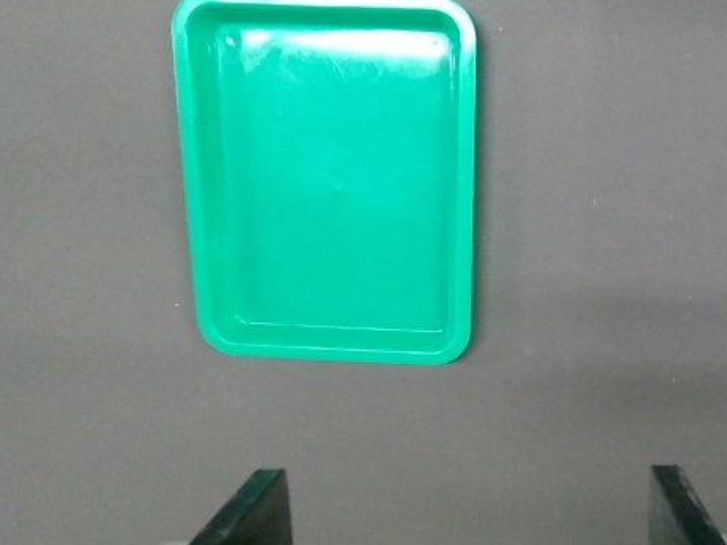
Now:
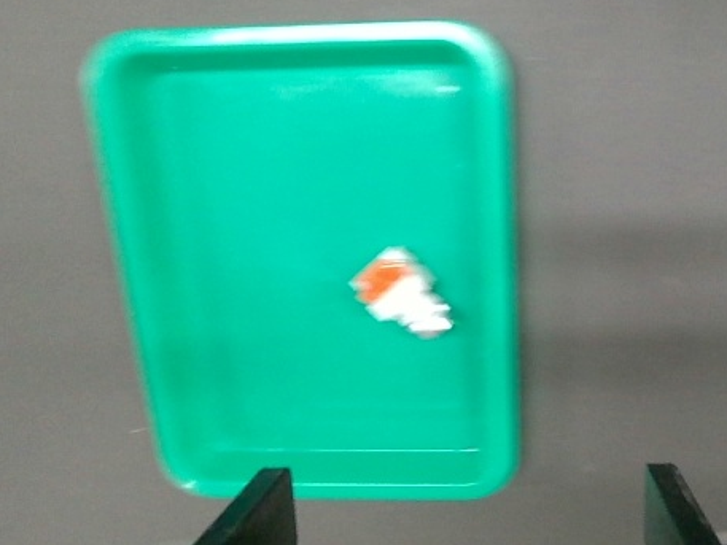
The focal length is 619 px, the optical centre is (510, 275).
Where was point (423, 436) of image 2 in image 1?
[403, 318]
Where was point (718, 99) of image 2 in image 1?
[633, 65]
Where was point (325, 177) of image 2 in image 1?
[341, 108]
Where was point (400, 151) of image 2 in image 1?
[398, 92]
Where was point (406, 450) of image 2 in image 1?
[389, 329]
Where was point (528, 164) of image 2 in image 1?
[493, 107]
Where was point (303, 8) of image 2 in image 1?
out of view
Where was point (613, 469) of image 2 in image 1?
[549, 352]
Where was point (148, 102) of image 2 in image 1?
[213, 45]
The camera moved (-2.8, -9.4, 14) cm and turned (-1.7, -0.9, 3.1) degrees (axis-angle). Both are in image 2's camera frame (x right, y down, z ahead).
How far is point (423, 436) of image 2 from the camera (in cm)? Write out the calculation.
Same point in image 1: (403, 318)
Lens distortion: small
With the camera's turn undone = (403, 318) rotated by (1.7, 0.9, -3.1) degrees = (415, 305)
Disparity in y = 305 - 436 = -131 px
Pixels from centre = 305 - 275 = 30 px
Depth = (focal length · move down - pixels from centre · move ahead) / disparity = (619 · (-9.4) - 30 · 14) / (-131) = (-5818.6 - 420) / (-131) = -6238.6 / (-131) = 47.6 cm
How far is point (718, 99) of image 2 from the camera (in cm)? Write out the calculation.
Same point in image 1: (633, 65)
Lens distortion: small
With the camera's turn undone = (633, 65) rotated by (1.7, 0.9, -3.1) degrees = (632, 37)
Disparity in x = 632 - 718 = -86 px
Pixels from centre = 632 - 510 = 122 px
Depth = (focal length · move right - pixels from centre · move ahead) / disparity = (619 · (-2.8) - 122 · 14) / (-86) = (-1733.2 - 1708) / (-86) = -3441.2 / (-86) = 40.0 cm
